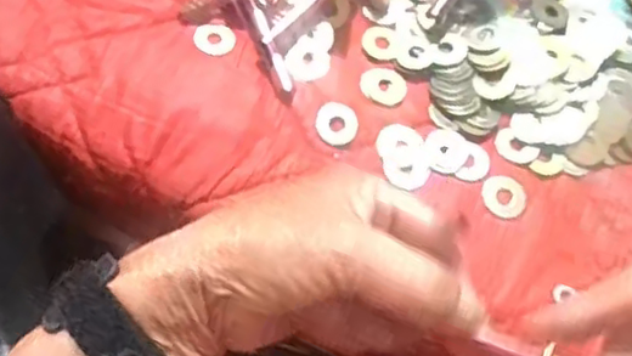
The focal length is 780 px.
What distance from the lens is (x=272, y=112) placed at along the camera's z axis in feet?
1.324

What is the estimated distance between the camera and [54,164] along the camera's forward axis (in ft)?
1.253

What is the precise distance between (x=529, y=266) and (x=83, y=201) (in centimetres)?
22.2

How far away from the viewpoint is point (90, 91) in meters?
0.391

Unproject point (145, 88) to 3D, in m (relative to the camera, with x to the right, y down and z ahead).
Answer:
(-0.088, -0.046, 0.392)

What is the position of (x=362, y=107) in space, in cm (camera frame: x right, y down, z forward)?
(2.4, -3.7, 41.2)

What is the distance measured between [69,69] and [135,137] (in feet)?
0.172

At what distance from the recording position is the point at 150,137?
387mm

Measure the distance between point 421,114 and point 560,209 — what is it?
84 millimetres

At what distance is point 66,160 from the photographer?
386 millimetres

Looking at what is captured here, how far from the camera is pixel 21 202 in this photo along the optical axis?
37.2 centimetres

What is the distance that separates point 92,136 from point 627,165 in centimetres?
27.6

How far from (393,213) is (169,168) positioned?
0.125 m

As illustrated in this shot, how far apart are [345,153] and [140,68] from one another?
0.115 metres

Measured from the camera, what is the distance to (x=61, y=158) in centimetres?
38.4

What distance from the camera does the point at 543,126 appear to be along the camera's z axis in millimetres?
422

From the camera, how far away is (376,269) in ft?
0.944

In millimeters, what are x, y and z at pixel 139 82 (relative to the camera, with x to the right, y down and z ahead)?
(-91, -49, 393)
